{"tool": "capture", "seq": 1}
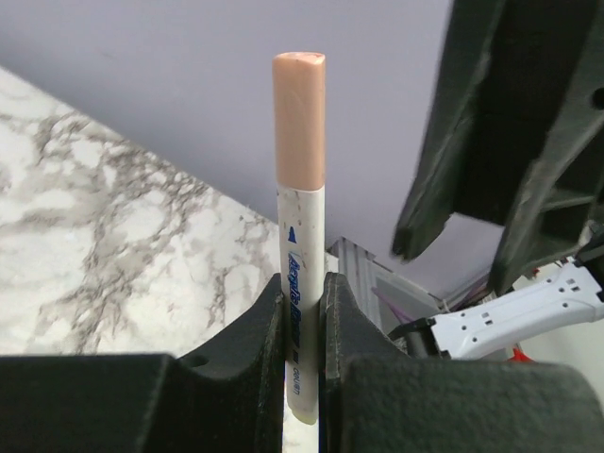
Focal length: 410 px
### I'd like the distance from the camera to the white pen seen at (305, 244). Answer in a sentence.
The camera is separated from the white pen seen at (305, 244) by 109 millimeters.

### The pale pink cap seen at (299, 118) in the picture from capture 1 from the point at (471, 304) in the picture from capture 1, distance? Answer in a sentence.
The real-world distance between the pale pink cap seen at (299, 118) in the picture from capture 1 and the point at (471, 304) in the picture from capture 1 is approximately 847 millimeters.

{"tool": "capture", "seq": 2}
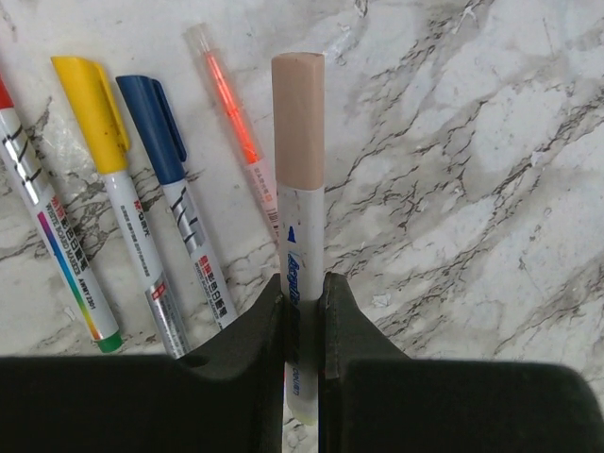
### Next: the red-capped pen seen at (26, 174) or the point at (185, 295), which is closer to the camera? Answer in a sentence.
Checking the red-capped pen seen at (26, 174) against the point at (185, 295), the one with less depth is the red-capped pen seen at (26, 174).

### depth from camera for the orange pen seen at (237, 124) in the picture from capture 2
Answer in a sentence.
The orange pen seen at (237, 124) in the picture from capture 2 appears at a camera distance of 171 millimeters.

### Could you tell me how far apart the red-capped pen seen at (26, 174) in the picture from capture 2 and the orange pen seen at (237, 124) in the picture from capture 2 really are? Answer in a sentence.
The distance of the red-capped pen seen at (26, 174) in the picture from capture 2 from the orange pen seen at (237, 124) in the picture from capture 2 is about 77 millimeters.

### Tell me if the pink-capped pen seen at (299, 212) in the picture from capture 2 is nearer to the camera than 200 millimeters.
Yes

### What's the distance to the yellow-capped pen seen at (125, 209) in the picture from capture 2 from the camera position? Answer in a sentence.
By my estimate, the yellow-capped pen seen at (125, 209) in the picture from capture 2 is 163 millimeters from the camera.

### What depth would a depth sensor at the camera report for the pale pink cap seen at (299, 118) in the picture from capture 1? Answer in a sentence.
From where the picture was taken, the pale pink cap seen at (299, 118) in the picture from capture 1 is about 94 millimeters away.

